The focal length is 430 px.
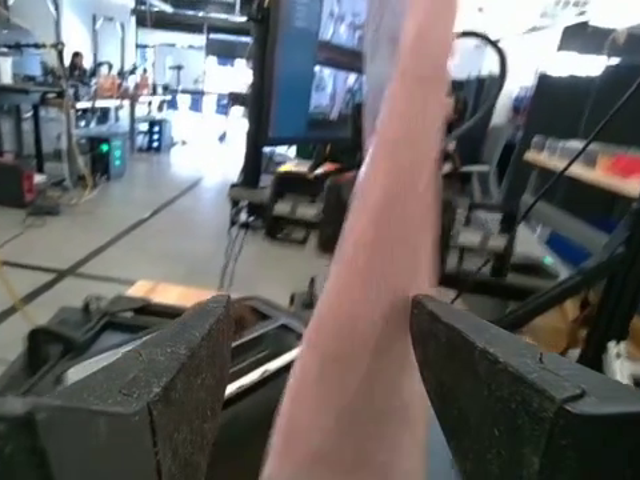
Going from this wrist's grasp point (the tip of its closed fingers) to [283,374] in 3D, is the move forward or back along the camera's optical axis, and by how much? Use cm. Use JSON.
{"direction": "forward", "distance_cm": 21.6}

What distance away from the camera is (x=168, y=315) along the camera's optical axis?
2.211 feet

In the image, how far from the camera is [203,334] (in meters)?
0.08

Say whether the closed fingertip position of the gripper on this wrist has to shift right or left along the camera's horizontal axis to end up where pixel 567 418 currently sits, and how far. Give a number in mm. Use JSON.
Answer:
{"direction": "right", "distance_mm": 31}

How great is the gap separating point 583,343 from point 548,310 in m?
0.10

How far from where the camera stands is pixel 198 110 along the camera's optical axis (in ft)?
15.61

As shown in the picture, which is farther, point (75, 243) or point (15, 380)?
point (75, 243)

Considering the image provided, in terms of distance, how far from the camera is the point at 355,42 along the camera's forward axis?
99.4cm

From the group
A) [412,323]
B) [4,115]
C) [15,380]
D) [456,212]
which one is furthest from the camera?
[4,115]

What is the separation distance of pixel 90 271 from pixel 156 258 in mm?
449

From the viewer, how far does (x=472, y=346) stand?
0.258 feet

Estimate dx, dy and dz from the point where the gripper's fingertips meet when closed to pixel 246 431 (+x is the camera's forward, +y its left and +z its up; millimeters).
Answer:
(172, 50, -107)

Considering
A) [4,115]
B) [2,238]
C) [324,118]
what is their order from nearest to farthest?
[324,118] → [2,238] → [4,115]

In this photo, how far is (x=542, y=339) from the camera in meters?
1.27

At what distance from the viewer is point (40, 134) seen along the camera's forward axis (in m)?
3.66

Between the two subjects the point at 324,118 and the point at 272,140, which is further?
the point at 324,118

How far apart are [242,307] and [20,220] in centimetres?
350.7

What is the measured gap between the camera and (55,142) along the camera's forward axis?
3.77 metres

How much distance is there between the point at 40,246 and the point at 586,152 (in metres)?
3.35

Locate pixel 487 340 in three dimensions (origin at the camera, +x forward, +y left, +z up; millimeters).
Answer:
(79, -30, -18)

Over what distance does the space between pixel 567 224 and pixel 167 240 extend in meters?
2.57

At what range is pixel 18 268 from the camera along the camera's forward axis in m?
2.44

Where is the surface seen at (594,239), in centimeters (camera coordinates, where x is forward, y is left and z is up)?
(212.4, -128.2, 0.2)

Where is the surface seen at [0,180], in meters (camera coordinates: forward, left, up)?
(3.257, 2.573, 0.480)

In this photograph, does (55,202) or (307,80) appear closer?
(307,80)

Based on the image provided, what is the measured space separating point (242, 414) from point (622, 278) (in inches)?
21.73

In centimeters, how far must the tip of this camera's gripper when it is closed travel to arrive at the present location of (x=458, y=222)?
23.9
